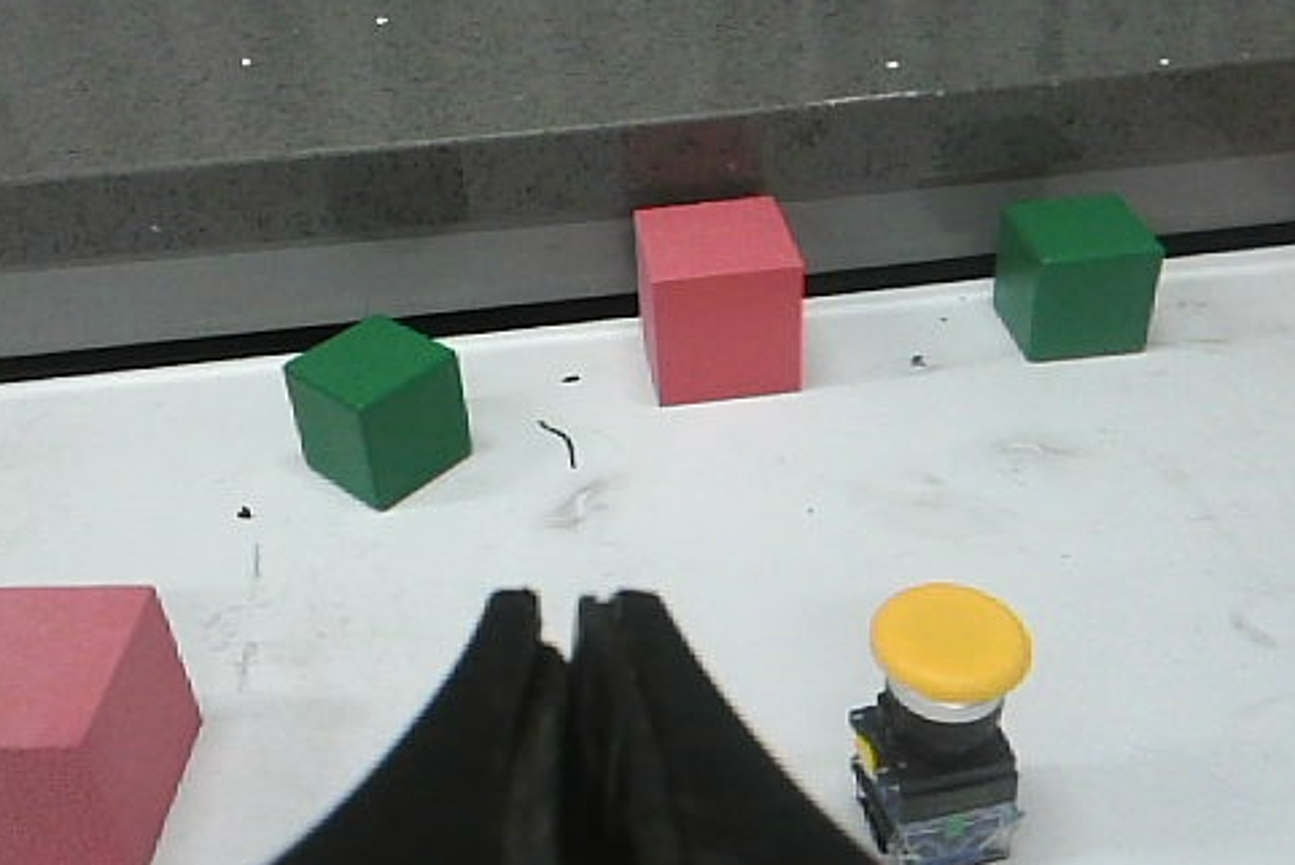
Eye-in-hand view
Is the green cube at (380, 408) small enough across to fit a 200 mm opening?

Yep.

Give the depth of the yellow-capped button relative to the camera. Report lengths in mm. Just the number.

325

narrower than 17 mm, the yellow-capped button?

Nope.

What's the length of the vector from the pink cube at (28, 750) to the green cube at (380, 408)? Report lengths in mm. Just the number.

176

